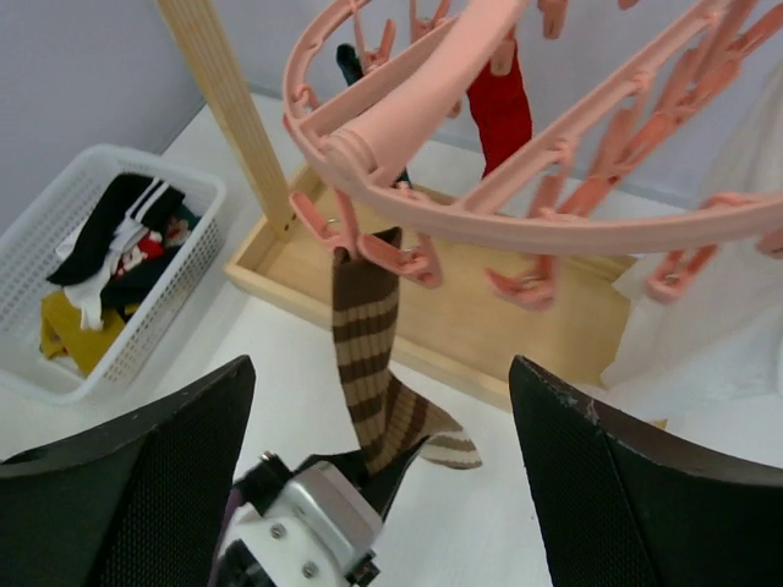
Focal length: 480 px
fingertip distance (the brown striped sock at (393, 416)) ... 17.2 cm.
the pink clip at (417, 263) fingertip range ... 10.0 cm.
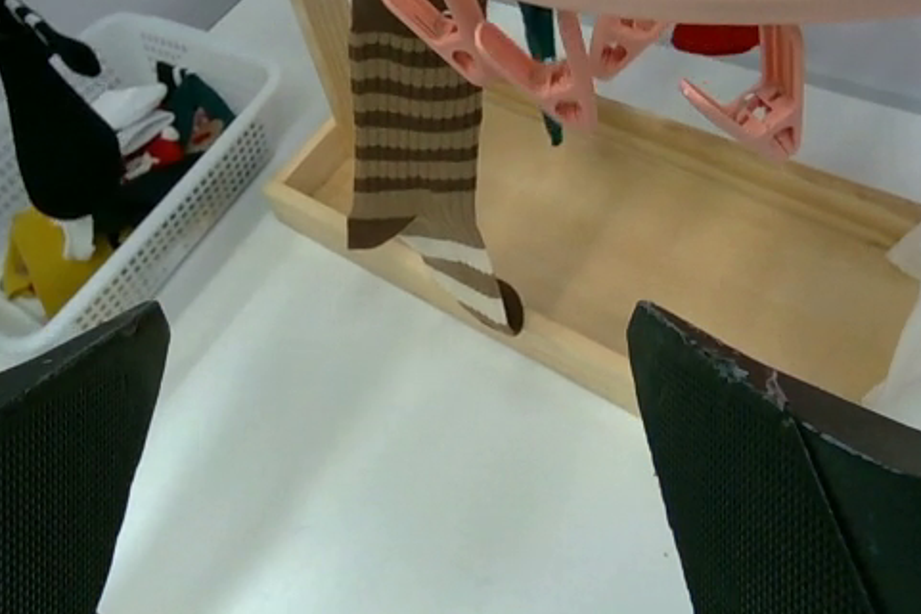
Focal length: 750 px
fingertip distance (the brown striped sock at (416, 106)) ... 25.8 cm.
